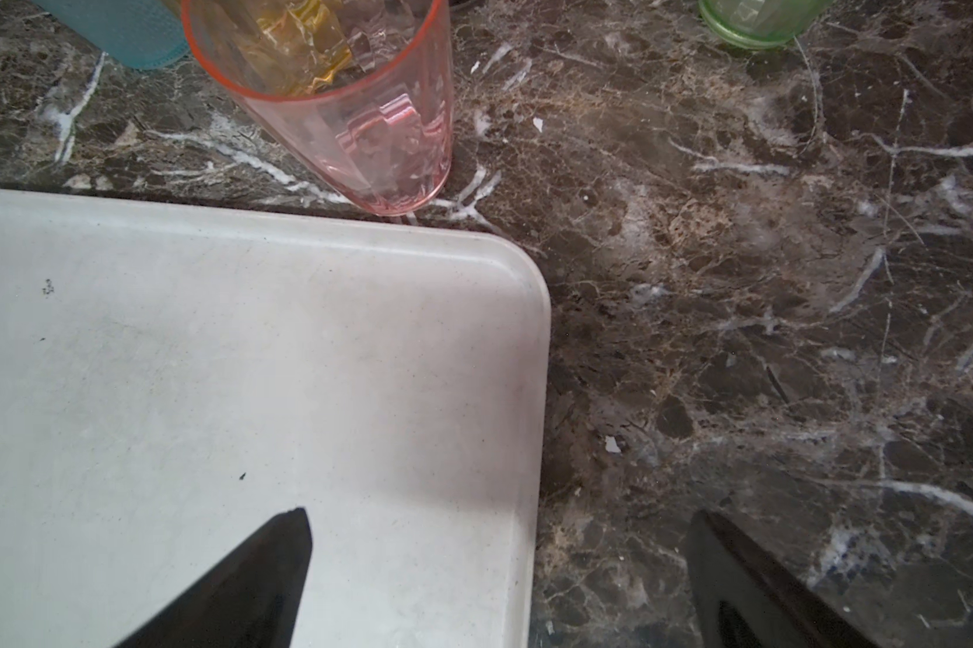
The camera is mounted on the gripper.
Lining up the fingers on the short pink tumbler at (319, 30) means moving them 0.08 metres left and 0.11 metres up.
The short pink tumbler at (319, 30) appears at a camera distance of 0.17 metres.
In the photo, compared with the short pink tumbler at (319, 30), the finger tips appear lower.
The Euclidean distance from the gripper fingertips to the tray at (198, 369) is 0.17 metres.
